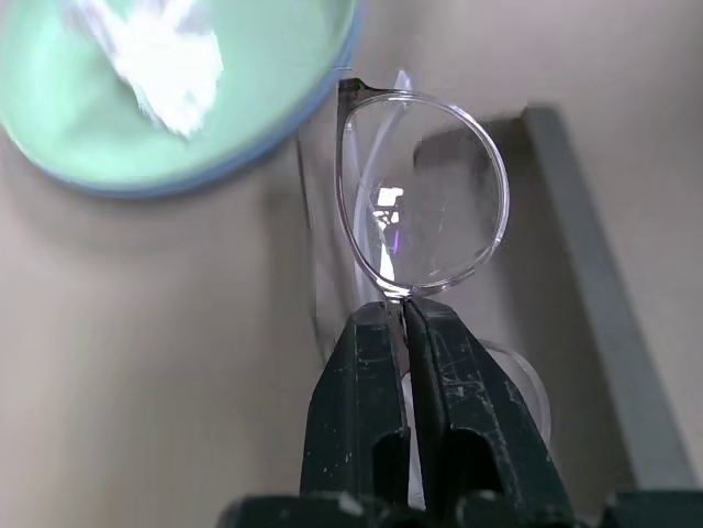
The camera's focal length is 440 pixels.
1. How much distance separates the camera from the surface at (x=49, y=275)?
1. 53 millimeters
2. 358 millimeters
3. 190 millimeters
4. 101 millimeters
3. 190 millimeters
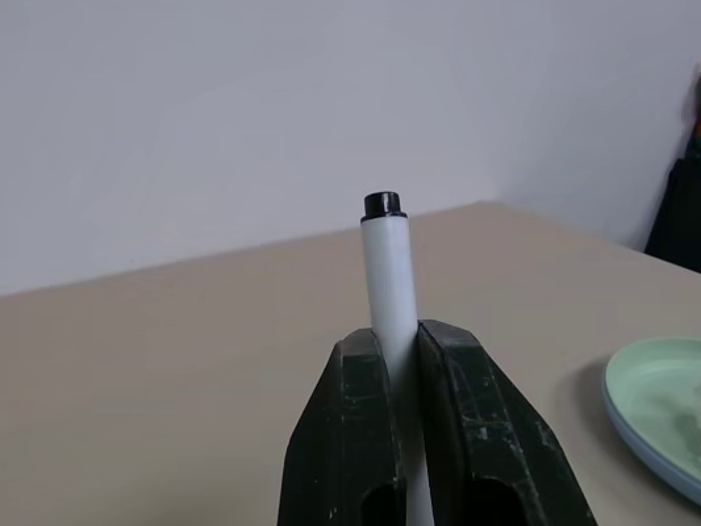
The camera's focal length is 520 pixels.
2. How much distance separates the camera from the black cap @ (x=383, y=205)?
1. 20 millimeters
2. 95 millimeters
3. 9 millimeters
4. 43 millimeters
2. 95 millimeters
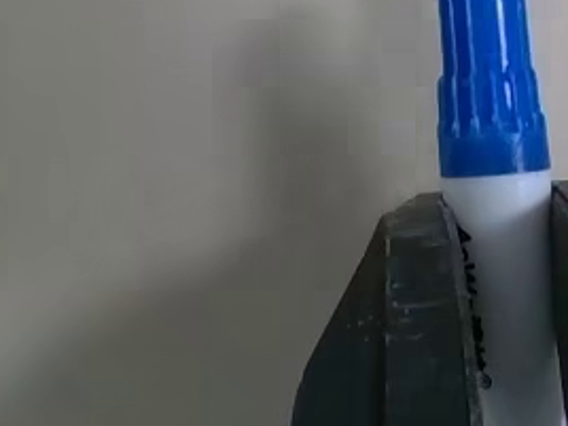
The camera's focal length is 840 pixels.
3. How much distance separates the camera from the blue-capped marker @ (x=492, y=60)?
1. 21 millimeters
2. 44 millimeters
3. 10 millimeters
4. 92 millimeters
4. 92 millimeters
